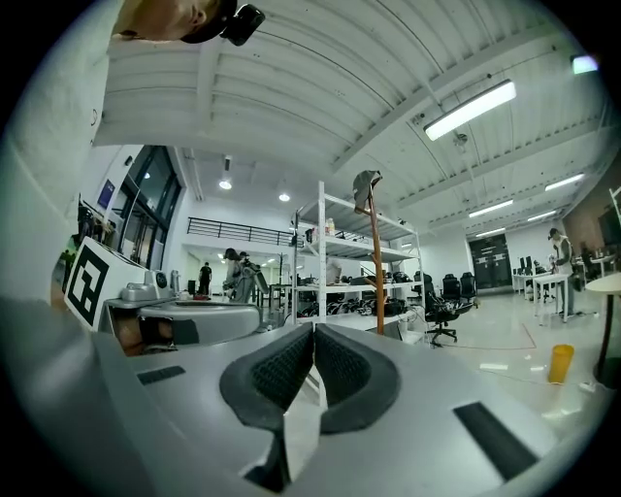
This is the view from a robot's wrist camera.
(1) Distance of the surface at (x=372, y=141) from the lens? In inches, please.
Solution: Roughly 57.2 in.
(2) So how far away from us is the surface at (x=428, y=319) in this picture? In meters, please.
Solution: Roughly 1.939 m.
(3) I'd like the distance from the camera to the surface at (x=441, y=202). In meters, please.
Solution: Roughly 2.745 m.
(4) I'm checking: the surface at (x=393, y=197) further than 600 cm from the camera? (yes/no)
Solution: No.
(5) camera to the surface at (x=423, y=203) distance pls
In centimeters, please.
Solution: Roughly 290.8 cm.
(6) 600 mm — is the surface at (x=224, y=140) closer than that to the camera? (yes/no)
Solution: No.
